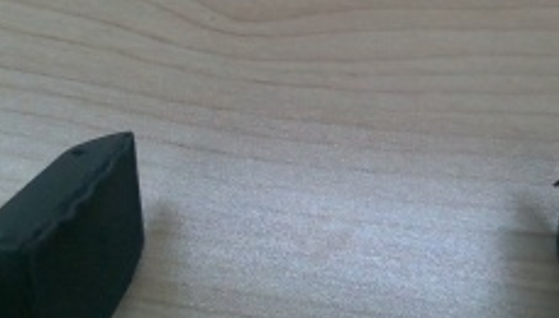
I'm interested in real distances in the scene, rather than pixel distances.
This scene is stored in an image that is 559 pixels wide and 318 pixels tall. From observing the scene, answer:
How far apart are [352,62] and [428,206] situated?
1.51 inches

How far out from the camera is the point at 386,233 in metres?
0.106

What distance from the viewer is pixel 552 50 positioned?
0.122 m

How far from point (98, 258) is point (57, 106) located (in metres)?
0.056

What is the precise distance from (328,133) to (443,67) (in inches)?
1.27

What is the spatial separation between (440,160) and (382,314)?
35 millimetres

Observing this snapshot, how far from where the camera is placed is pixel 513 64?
0.397 feet

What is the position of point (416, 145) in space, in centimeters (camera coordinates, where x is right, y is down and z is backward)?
(3.0, -0.3, -11.3)

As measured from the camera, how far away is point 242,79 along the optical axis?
0.401 ft

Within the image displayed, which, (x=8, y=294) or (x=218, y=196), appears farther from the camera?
(x=218, y=196)

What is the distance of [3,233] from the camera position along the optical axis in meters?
0.064

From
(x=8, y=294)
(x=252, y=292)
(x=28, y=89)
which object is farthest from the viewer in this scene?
(x=28, y=89)

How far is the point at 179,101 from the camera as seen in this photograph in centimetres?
12.0

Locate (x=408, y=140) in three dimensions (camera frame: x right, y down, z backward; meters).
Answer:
(0.028, -0.004, -0.114)

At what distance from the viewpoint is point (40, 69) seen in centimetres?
12.5

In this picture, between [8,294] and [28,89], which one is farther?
[28,89]

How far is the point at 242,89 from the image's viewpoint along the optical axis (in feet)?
0.397

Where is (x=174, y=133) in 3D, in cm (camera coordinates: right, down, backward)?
(-2.3, -0.6, -11.7)

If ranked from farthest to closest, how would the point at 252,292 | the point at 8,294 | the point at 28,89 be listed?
the point at 28,89 → the point at 252,292 → the point at 8,294

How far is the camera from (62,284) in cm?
6.8

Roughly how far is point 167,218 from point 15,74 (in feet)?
0.172

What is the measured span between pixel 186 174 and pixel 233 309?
0.029 metres

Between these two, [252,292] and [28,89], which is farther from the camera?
[28,89]
